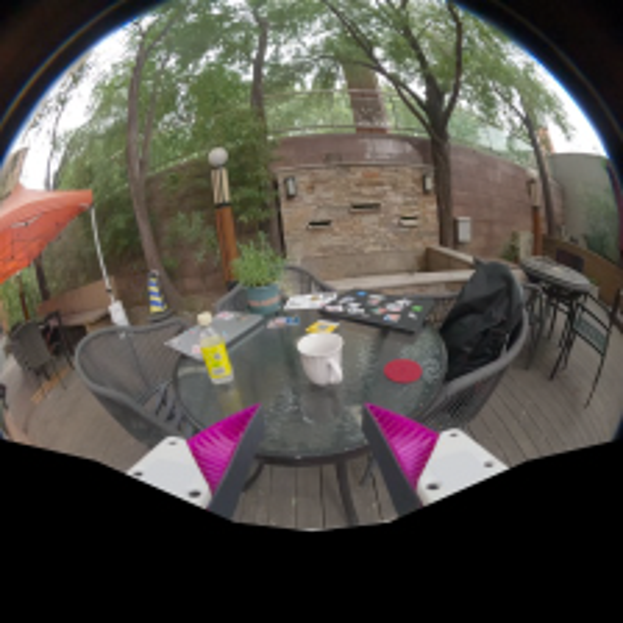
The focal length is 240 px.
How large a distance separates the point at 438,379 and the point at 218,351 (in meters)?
0.496

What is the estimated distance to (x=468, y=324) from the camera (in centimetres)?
67.3

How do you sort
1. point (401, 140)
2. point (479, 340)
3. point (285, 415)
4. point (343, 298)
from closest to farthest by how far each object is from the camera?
1. point (285, 415)
2. point (479, 340)
3. point (343, 298)
4. point (401, 140)

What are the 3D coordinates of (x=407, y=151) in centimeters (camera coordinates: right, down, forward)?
(156.7, -263.3, 316.4)

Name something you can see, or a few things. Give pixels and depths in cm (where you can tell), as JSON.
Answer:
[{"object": "wooden deck", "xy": [557, 413]}, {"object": "round glass table", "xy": [293, 418]}, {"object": "white cup", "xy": [324, 357], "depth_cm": 46.3}, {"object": "potted green plant", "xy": [260, 273], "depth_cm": 88.6}, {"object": "stone wall", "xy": [362, 201]}, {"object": "yellow label", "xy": [212, 354], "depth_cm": 51.2}]

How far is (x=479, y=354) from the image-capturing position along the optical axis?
632mm

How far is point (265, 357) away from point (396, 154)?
397.3 centimetres

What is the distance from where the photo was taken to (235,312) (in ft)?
3.020

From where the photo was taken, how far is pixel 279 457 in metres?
0.353

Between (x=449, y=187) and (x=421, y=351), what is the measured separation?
393.8 cm

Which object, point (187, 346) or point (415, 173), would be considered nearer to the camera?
point (187, 346)

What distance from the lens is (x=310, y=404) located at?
1.526 feet

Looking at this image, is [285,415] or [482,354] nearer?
[285,415]

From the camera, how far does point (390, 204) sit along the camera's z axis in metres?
3.510

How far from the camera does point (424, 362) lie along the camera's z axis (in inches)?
21.04

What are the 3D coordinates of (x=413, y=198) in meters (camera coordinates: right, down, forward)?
(1.654, -1.842, 3.479)

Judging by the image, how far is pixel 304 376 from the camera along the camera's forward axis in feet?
1.814

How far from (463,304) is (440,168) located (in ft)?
12.302
